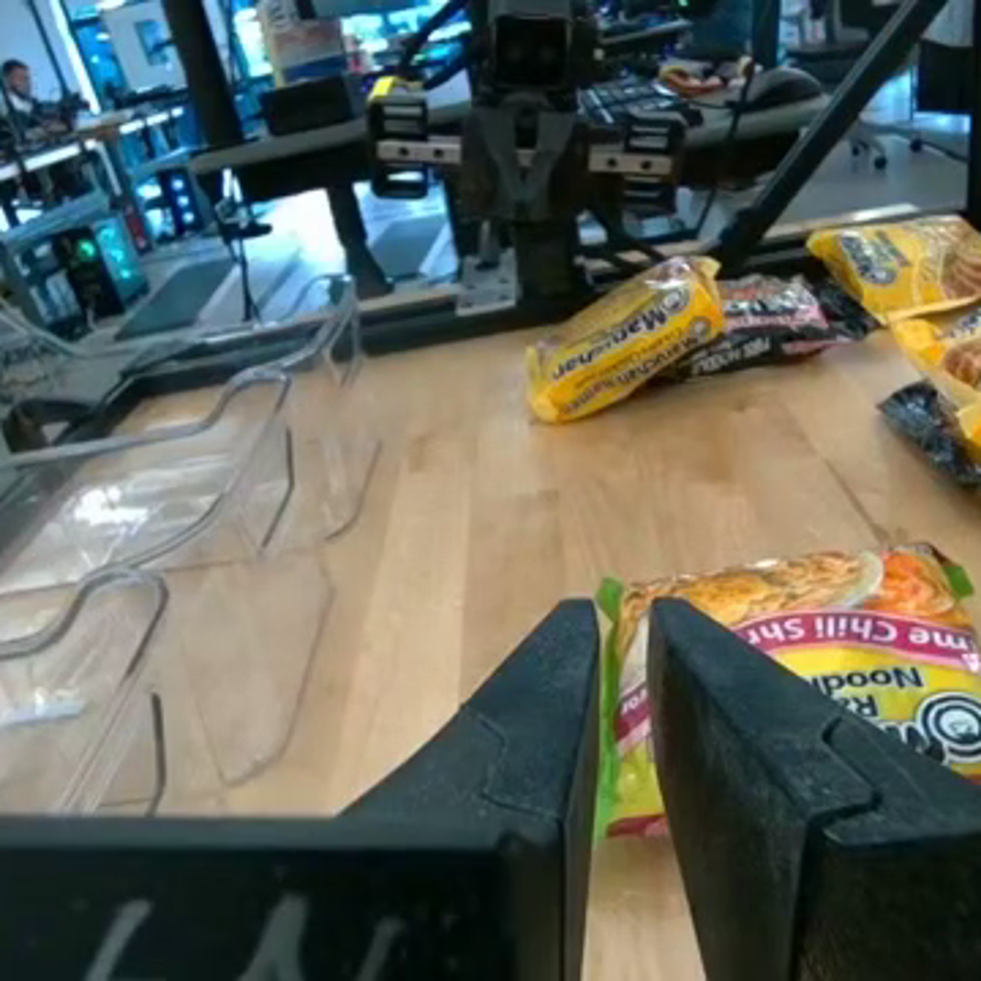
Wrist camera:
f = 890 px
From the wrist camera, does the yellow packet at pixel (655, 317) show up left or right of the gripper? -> right
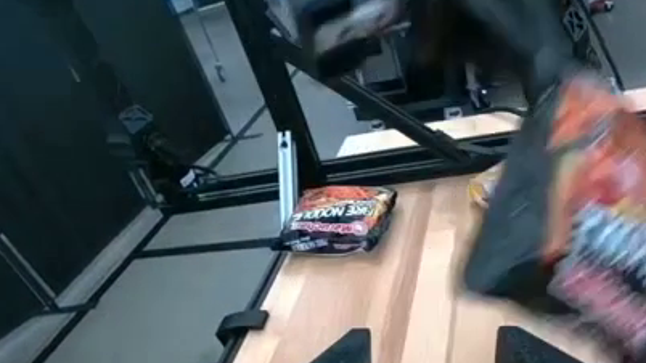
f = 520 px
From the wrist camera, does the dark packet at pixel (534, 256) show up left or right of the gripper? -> right
